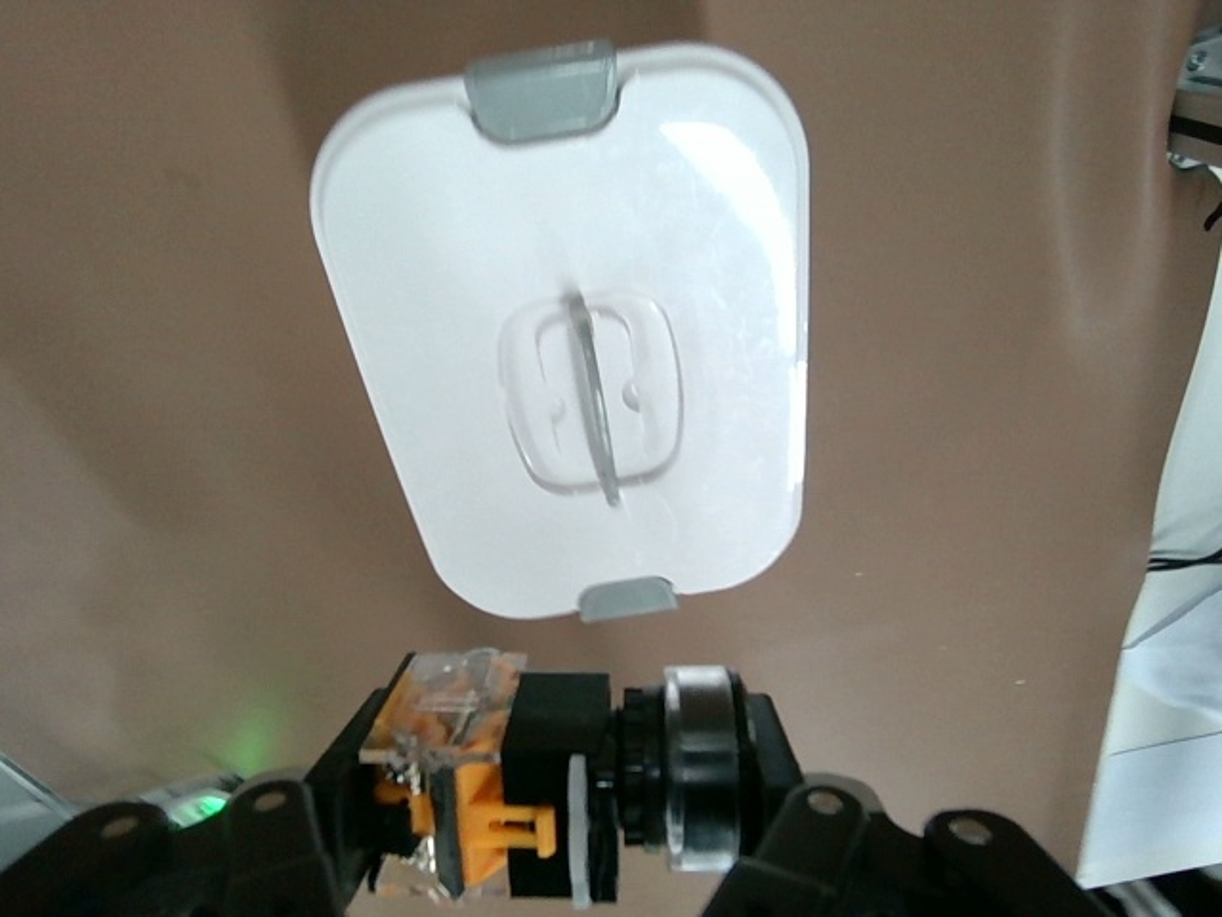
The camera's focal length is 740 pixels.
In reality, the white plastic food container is 0.236 m wide.
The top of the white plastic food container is 0.157 m above the table.
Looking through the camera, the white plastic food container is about 0.370 m away.
